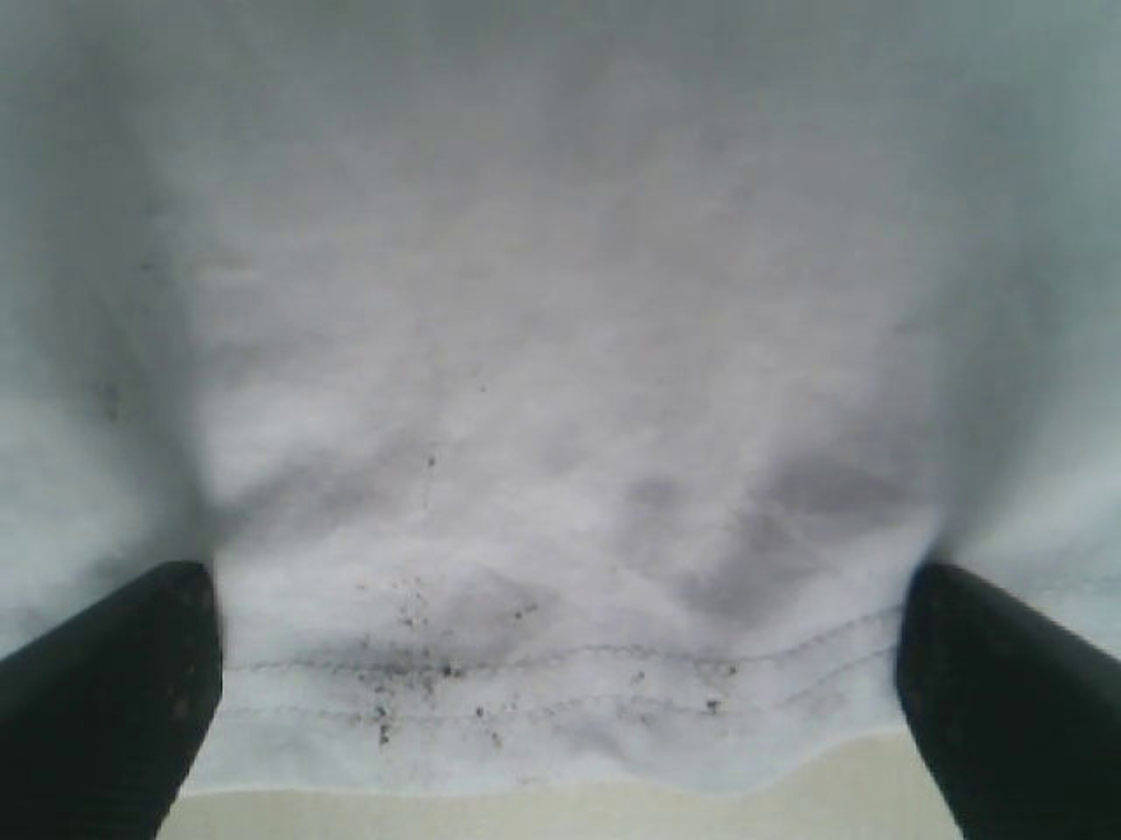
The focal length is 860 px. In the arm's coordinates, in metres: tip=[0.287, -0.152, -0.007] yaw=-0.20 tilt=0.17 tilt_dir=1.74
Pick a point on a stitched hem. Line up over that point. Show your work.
Stitched hem: pixel (580, 728)
Spot straight below the gripper: (569, 627)
Error right in the image ~ 0.002 m
Error up in the image ~ -0.014 m
Image right, in the arm's axes = (cos(yaw), sin(yaw)) = (cos(-0.20), sin(-0.20)) = (0.980, -0.199)
Image up, in the arm's axes = (-sin(yaw), cos(yaw)) = (0.199, 0.980)
Move = error right * image right + error up * image up = 0.002 * (0.980, -0.199) + (-0.014) * (0.199, 0.980) = (-0.001, -0.014) m
Goal = tip + move = (0.287, -0.152) + (-0.001, -0.014) = (0.286, -0.166) m
Distance to move = sqrt((-0.001)**2 + (-0.014)**2) = 0.014 m
Already lined up (within 0.02 m)? 0.014 < 0.02, so yes
